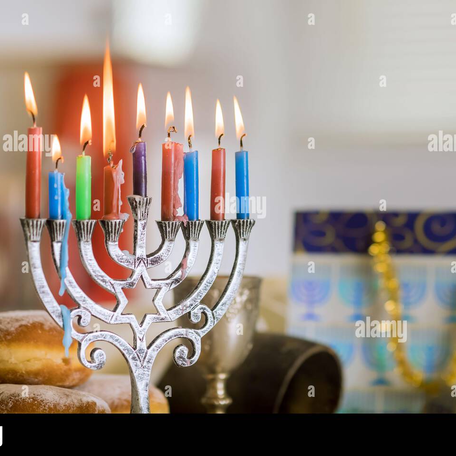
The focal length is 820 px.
Depth reading at the red candle at pixel (110, 146)? Roughly is fine. Estimated at 57 cm.
Which sits further from the lens, the point at (71, 62) or the powdered sugar donut at pixel (34, 399)? Looks like the point at (71, 62).
Please tell me the depth of the blue candle at pixel (60, 207) as seen from the camera. Roughly is fine. I'd say 55 cm.
How far is the point at (258, 119) from where the picture was taken? Roughly is fine. About 85 cm from the camera.
how far is it the powdered sugar donut at pixel (34, 399) to the blue candle at pixel (60, 207)
Roughly is fine. Approximately 14 cm.
The red candle at pixel (110, 146) is how far from the silver kiddush cup at pixel (225, 336)? Roughly is fine. Estimated: 20 cm.
Say the depth of the point at (255, 130). Roughly is fine. 85 cm from the camera.
Tell me how far into the scene the silver kiddush cup at pixel (225, 336) sits, measured from the camera. Roughly is fine. The depth is 68 cm.
